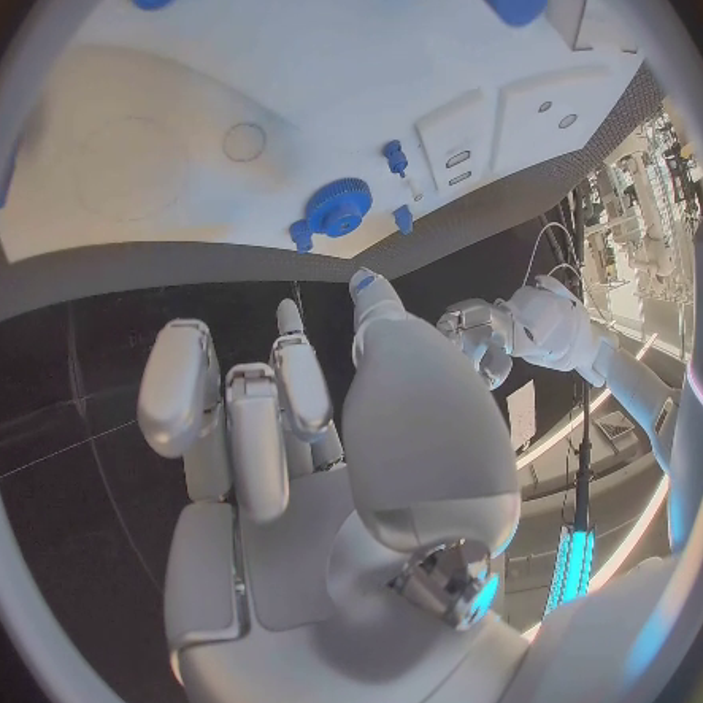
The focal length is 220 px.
Which object has the greater depth, the spot at (x=407, y=188) or the spot at (x=386, y=167)? Return JSON. Answer: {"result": "spot at (x=407, y=188)"}
How far into the scene is the spot at (x=254, y=262), counting from the camera in centimetres? Return JSON. Answer: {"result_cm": 23.3}
What's the depth of the spot at (x=387, y=240) in this frame in centimetres? Return JSON. Answer: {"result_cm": 33.1}
